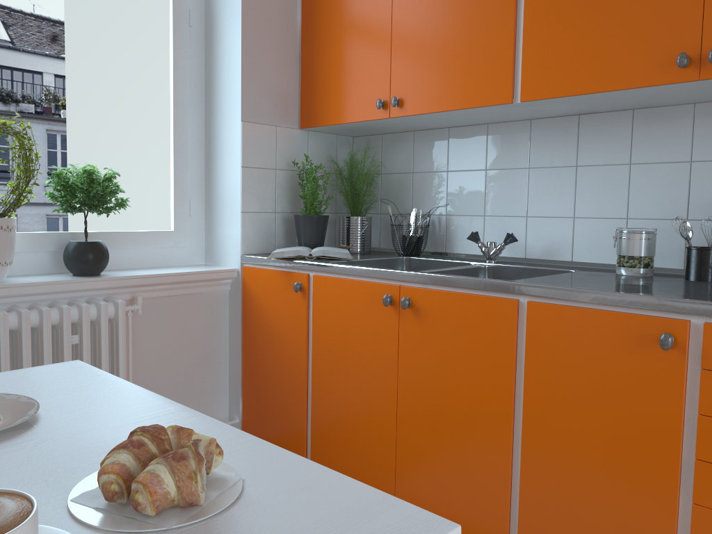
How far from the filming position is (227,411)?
269cm

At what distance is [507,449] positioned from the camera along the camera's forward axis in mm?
1736

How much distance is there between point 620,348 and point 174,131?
1907 mm

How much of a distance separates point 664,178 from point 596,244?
313 mm

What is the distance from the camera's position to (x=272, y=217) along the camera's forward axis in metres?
2.68

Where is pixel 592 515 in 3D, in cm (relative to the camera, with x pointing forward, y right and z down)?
(157, 65, 65)

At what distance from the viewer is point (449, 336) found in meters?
1.86

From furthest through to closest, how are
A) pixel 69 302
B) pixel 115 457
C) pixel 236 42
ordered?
pixel 236 42 > pixel 69 302 > pixel 115 457

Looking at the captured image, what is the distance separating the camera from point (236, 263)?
260cm

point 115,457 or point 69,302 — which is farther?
point 69,302

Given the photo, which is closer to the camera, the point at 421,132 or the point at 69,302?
the point at 69,302

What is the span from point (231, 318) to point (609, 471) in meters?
1.60

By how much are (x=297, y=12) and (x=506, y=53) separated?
108 cm

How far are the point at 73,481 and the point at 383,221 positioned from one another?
7.71ft

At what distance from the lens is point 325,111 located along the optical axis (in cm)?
262

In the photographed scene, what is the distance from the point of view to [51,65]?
7.32 feet

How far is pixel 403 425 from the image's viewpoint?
200 centimetres

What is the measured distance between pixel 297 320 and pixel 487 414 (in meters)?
0.84

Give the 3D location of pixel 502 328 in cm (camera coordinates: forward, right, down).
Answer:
(173, 46, 19)

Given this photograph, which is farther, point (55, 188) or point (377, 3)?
point (377, 3)

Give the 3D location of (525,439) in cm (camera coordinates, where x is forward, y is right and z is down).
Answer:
(170, 52, 49)

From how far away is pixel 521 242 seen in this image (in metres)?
2.41

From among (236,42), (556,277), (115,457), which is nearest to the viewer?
(115,457)
